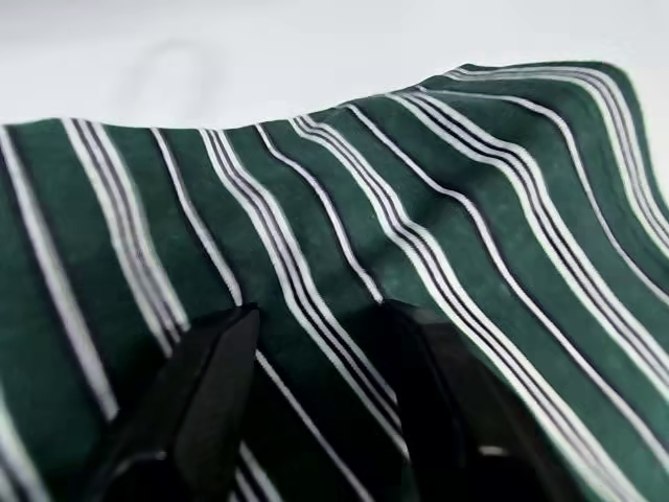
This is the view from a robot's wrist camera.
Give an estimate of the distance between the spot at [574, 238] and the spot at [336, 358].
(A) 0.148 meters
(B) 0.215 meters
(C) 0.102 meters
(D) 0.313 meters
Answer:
C
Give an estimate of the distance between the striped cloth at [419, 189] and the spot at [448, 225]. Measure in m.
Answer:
0.020 meters
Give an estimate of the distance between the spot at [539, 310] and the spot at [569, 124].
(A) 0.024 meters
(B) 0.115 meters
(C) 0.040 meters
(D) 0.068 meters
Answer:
D
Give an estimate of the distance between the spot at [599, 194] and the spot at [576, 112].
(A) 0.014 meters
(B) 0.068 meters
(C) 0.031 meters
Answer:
C
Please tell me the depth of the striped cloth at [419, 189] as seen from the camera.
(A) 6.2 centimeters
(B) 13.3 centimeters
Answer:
B
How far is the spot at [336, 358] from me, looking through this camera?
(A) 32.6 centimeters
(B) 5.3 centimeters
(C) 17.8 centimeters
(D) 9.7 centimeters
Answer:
D
